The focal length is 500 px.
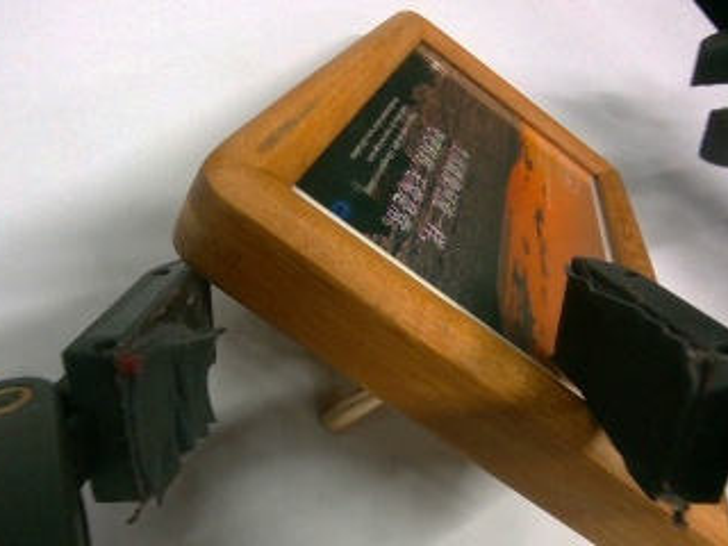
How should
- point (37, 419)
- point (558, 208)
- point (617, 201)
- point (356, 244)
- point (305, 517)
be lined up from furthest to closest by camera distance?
point (617, 201), point (558, 208), point (305, 517), point (356, 244), point (37, 419)

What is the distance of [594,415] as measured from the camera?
0.285 feet

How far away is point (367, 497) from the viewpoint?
12.9 centimetres

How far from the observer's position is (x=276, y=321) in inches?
3.34

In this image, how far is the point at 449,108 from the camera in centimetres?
17.0

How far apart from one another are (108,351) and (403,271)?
0.05m

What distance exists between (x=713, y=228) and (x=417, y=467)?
247 millimetres

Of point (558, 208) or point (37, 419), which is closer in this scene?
point (37, 419)

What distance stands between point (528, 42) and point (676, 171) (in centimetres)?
11.7

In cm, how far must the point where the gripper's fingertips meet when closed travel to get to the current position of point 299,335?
3.3

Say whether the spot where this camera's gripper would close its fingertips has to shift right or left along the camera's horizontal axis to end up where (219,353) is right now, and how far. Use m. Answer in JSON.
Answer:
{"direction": "left", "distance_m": 0.042}

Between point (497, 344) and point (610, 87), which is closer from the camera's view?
point (497, 344)

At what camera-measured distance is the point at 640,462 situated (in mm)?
75

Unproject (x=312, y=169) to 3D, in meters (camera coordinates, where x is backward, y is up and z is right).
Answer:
(-0.097, 0.020, -0.010)

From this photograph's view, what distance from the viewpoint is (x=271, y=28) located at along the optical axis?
0.20m

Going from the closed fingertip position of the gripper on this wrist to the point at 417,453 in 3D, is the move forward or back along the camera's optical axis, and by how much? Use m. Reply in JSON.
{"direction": "forward", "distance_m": 0.027}

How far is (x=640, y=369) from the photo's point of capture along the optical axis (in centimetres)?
7.5

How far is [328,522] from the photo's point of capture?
4.80 inches

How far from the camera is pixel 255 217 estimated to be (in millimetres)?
78

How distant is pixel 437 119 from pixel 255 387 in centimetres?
10.0

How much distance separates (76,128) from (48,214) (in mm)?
30

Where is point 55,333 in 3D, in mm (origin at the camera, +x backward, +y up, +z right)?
(-113, -14, -73)

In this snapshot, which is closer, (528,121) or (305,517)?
(305,517)

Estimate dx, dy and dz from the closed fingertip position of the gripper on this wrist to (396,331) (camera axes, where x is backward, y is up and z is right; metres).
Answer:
(0.033, -0.002, 0.001)

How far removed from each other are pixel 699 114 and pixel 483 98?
0.25m

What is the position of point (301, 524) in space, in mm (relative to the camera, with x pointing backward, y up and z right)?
(-119, -61, -15)

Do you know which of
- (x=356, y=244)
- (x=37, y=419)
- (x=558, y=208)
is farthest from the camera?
(x=558, y=208)
